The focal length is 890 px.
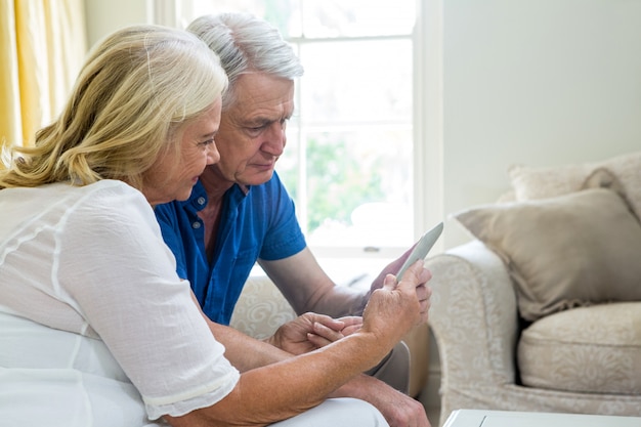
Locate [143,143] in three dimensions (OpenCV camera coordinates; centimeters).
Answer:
(-25, -10, 125)

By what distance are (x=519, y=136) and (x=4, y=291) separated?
265 cm

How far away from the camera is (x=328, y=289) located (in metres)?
1.99

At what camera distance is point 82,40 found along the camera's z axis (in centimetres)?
366

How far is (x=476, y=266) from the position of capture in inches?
102

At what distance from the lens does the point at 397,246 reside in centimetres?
381

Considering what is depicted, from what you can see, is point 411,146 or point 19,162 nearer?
point 19,162

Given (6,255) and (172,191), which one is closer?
(6,255)

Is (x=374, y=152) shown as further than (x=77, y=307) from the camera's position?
Yes

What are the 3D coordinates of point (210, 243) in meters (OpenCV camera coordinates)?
(-0.23, 0.06, 1.85)

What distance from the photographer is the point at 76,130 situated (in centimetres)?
129

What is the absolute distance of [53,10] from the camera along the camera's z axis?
3.41m

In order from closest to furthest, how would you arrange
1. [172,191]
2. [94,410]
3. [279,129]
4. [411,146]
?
[94,410] → [172,191] → [279,129] → [411,146]

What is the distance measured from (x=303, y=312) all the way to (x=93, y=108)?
2.90 ft

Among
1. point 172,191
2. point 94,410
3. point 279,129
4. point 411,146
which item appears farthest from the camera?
point 411,146

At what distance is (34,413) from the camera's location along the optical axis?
43.0 inches

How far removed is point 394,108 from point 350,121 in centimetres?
20

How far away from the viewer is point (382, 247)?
381 cm

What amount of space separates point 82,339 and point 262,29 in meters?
0.80

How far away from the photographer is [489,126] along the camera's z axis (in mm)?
3500

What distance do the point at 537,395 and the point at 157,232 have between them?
1.64 metres

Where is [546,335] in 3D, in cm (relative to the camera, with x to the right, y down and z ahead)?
(65, 35, 254)

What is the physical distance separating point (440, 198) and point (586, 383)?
1.32 meters
